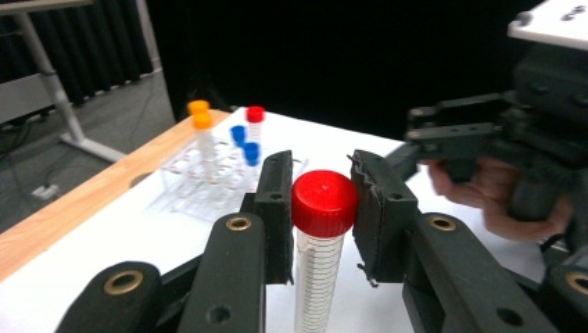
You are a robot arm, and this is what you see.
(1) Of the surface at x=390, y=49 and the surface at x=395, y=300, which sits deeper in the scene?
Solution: surface at x=390, y=49
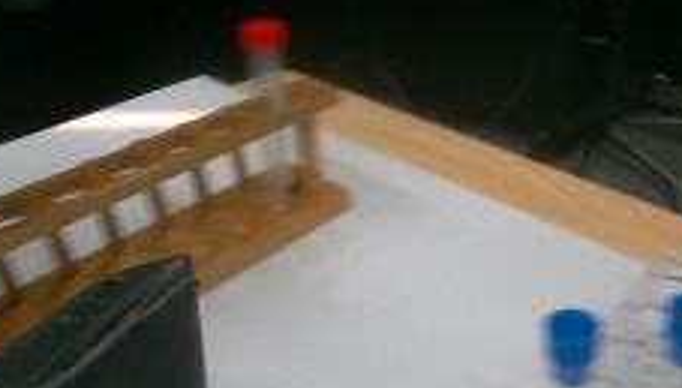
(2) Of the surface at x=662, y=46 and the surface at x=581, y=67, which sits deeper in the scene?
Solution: surface at x=662, y=46
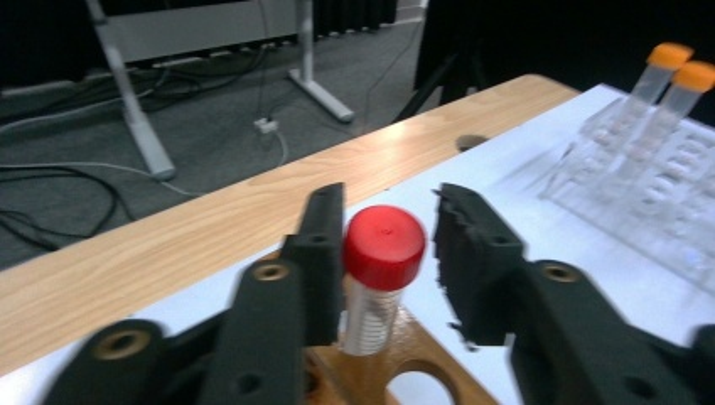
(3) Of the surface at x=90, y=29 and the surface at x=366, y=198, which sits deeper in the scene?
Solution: surface at x=90, y=29
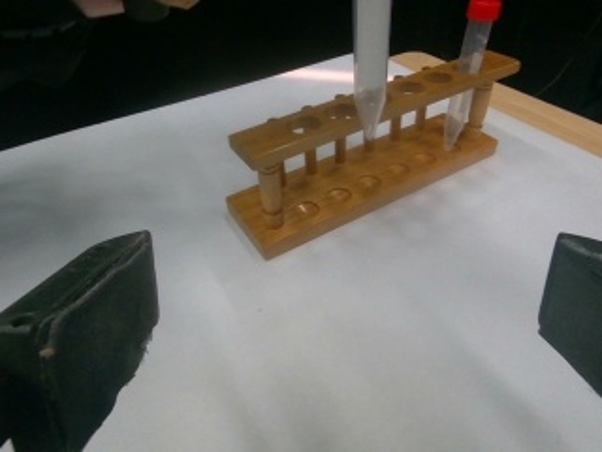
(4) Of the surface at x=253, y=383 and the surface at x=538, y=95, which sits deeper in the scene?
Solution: surface at x=538, y=95
